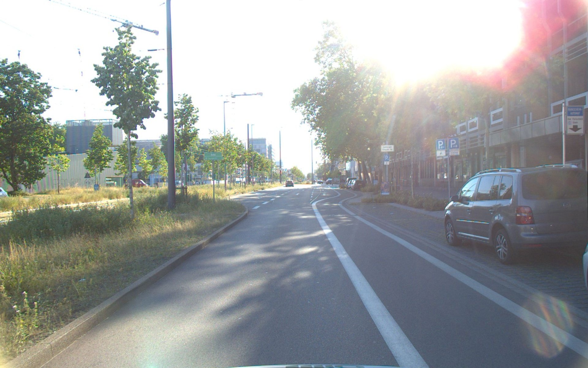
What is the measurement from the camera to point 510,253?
29.1ft

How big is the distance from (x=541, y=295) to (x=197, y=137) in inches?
854

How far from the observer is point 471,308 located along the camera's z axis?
6095mm

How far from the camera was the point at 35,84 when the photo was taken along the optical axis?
62910 millimetres

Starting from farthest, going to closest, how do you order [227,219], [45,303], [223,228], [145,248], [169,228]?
[227,219] → [223,228] → [169,228] → [145,248] → [45,303]

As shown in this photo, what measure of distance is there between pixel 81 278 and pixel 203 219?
396 inches

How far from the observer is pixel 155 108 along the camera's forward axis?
15310mm

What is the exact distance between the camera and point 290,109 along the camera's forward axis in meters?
52.7

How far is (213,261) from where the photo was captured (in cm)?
942

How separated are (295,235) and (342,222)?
17.5 feet

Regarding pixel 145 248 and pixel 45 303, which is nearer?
pixel 45 303

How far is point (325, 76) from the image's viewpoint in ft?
174

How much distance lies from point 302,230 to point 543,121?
12.7 metres

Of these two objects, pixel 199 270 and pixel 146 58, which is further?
pixel 146 58

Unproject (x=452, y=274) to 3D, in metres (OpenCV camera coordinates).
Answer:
(2.57, 1.49, 8.27)

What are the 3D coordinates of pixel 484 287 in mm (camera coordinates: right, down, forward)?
(2745, 1505, 7330)

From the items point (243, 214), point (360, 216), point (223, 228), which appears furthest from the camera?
point (360, 216)

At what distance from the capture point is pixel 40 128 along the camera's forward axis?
198ft

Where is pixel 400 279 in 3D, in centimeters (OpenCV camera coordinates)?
(161, 149, 785)

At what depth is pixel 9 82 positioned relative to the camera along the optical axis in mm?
61568

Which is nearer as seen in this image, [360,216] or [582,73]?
[360,216]

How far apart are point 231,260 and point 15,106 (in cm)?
5884

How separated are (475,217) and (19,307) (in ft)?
27.3
